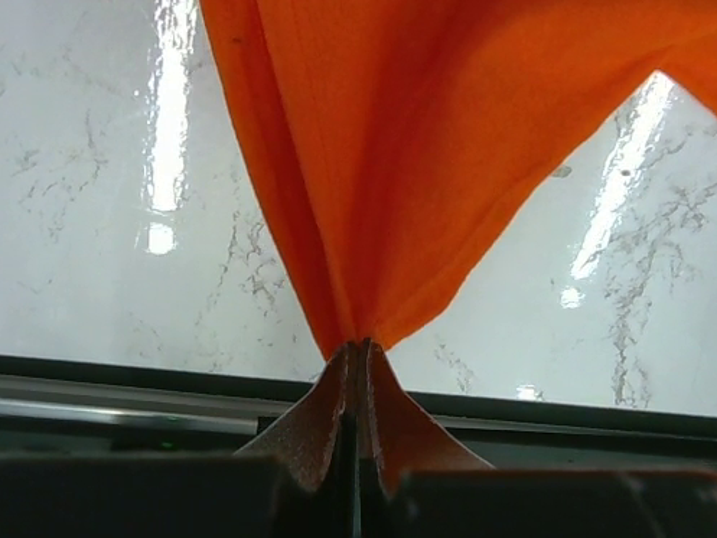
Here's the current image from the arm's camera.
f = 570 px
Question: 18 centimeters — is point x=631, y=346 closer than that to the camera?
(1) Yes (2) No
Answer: 2

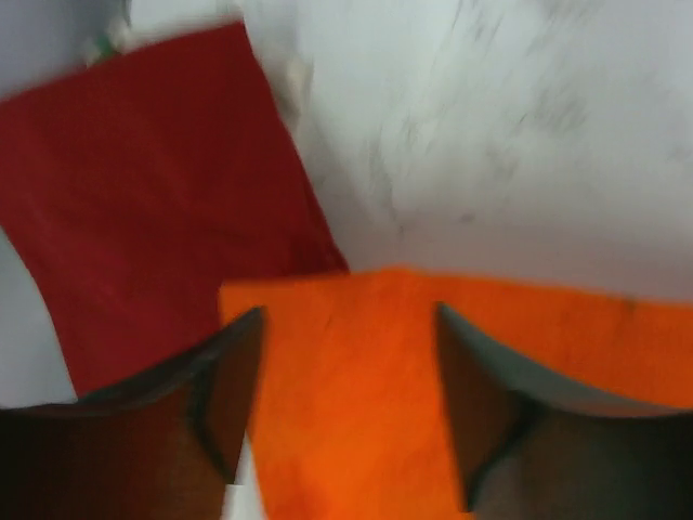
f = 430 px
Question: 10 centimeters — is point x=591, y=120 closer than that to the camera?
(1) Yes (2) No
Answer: 2

